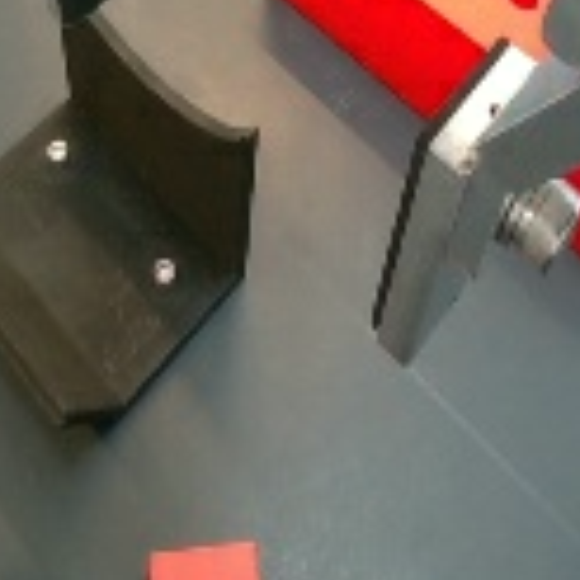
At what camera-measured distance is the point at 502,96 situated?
11.1 cm

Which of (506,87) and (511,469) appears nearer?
(506,87)

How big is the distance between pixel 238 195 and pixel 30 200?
10.8 centimetres

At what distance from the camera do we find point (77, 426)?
302 mm

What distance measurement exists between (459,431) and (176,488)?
4.77 inches

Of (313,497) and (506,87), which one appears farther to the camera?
(313,497)

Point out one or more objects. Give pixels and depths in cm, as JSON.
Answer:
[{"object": "dark fixture", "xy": [82, 256], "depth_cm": 32.9}]

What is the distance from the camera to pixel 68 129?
1.180 ft

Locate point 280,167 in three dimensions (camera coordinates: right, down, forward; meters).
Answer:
(-0.005, -0.047, 0.375)

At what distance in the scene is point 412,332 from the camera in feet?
0.428

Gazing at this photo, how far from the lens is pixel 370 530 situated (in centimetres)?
30.0

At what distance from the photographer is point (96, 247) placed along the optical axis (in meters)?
0.333

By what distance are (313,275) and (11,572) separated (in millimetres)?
164

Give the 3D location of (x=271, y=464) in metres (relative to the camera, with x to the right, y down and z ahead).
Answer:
(-0.008, 0.054, 0.306)

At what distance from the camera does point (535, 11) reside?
368 millimetres

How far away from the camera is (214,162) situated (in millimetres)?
303

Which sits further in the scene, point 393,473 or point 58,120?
point 58,120

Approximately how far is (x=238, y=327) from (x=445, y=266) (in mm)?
218
